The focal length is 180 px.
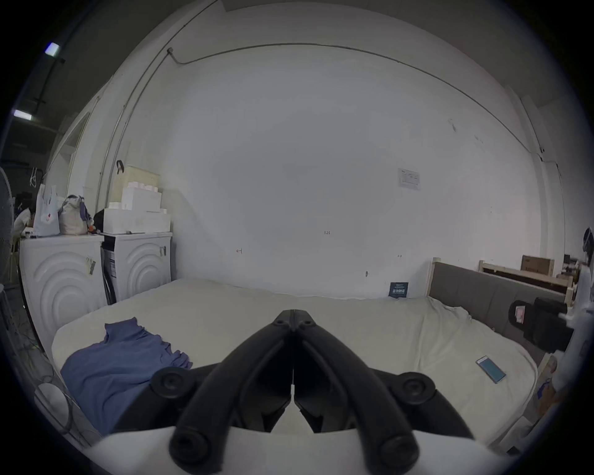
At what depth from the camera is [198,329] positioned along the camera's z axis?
589mm

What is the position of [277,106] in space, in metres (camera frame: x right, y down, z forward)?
(-0.177, -1.144, 1.245)

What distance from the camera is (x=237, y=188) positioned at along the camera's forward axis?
4.215ft

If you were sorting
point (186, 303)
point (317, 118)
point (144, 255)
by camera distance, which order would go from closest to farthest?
point (186, 303)
point (144, 255)
point (317, 118)

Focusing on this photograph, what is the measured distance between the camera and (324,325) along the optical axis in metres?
0.780

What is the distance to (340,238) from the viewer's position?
1258 mm

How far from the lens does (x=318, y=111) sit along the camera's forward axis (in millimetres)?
1231

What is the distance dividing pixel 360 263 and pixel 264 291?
0.733 m

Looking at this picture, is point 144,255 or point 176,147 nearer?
point 144,255

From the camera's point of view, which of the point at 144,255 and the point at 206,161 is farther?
the point at 206,161

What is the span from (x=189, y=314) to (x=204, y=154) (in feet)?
4.226

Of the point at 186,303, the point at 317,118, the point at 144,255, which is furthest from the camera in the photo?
the point at 317,118

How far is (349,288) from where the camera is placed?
1259 millimetres

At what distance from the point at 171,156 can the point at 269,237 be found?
1295 millimetres

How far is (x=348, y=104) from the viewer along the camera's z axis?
121.3cm

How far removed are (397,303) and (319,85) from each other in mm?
1948

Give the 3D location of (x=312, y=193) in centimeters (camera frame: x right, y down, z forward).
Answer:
(11.2, -32.7, 126.0)

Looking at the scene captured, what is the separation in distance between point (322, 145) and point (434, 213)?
1.115 metres

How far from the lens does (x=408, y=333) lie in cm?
65.8

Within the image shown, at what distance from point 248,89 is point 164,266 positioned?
1.753m

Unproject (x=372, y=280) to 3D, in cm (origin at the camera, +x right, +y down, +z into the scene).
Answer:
(58.1, 32.8, 125.2)

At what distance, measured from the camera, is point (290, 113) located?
1.243m
